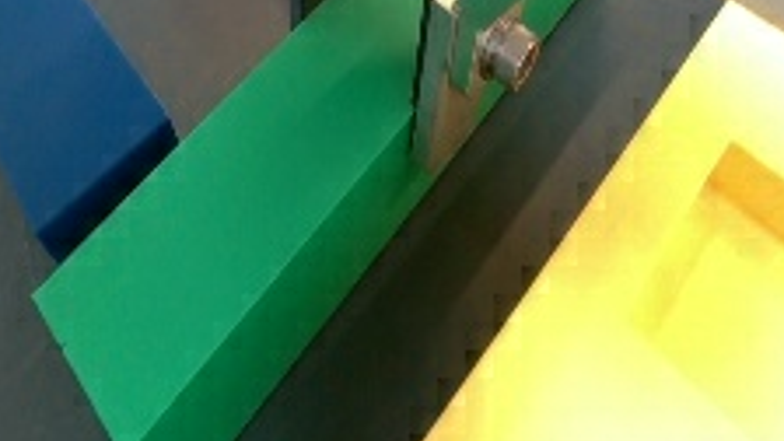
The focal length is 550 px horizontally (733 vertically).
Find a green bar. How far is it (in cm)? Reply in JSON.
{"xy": [183, 309], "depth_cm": 10.9}
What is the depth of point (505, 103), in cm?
18.0
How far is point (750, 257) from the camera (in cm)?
10.5
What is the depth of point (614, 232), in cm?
9.8
